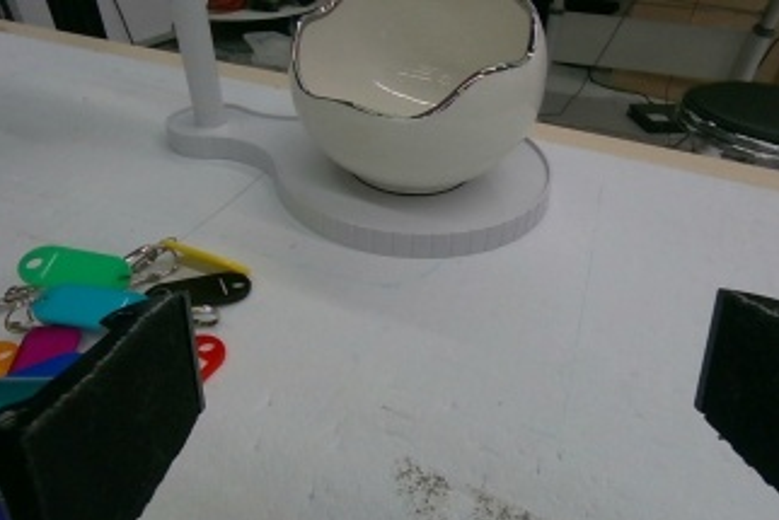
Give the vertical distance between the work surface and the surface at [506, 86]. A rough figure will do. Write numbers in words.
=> eight centimetres
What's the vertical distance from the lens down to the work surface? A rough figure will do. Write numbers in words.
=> sixteen centimetres
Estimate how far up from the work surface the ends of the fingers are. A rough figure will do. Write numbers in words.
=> nine centimetres
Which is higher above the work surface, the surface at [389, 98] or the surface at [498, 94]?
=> the surface at [498, 94]
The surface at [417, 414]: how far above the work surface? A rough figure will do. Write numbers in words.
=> zero centimetres
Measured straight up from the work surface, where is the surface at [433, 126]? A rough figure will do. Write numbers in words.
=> seven centimetres
